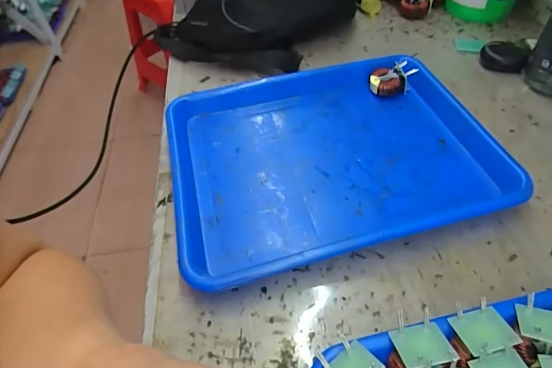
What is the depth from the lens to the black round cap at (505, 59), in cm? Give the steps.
Opposite edges: (479, 53), (528, 59)
True size across the view ≈ 6.9 cm
Size in pixels = √((528 - 479)² + (59 - 53)²) = 49 px
Focal length ≈ 380 px
Depth = focal length · true size / size in pixels = 380 · 6.9 / 49 = 53.5 cm
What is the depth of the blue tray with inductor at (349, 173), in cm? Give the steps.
Opposite edges: (180, 274), (528, 173)
True size across the view ≈ 39.9 cm
Size in pixels = √((528 - 180)² + (274 - 173)²) = 362 px
Depth = focal length · true size / size in pixels = 380 · 39.9 / 362 = 41.9 cm
